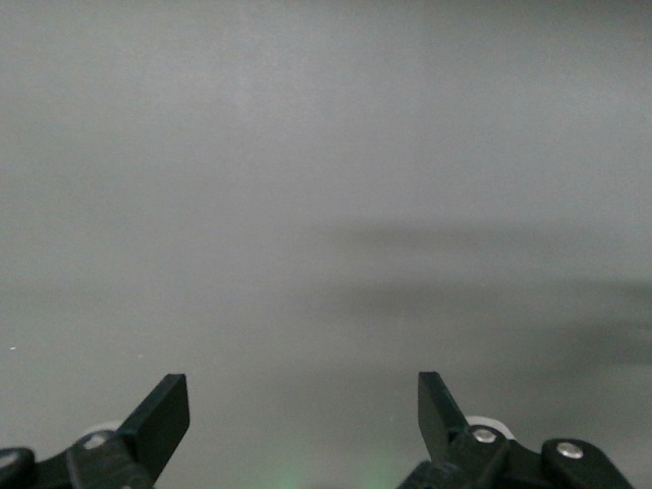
Operator: Can you tell how far point (245, 248) is from the camera? Use a full sentence.
Robot: Along the camera's viewing axis, point (245, 248) is 0.536 m out.
Operator: What's the distance from my viewpoint to point (141, 143)? Use a full sentence.
Robot: Along the camera's viewing axis, point (141, 143) is 0.499 m out.
Operator: Please tell me the depth of point (57, 251) as seen from the camera. Use a full sentence.
Robot: The range from the camera to point (57, 251) is 0.540 m.
Operator: As seen in the photo, which lies farther from the camera: point (632, 440) or point (371, 229)? Use a full sentence.
Robot: Between point (632, 440) and point (371, 229), the greater distance from the camera belongs to point (632, 440).
Operator: Find the depth of point (82, 223). Use a full sentence.
Robot: Along the camera's viewing axis, point (82, 223) is 0.529 m out.
Operator: I'd like the distance from the camera to point (567, 457). Use a full sentence.
Robot: The estimated depth of point (567, 457) from the camera is 0.094 m.
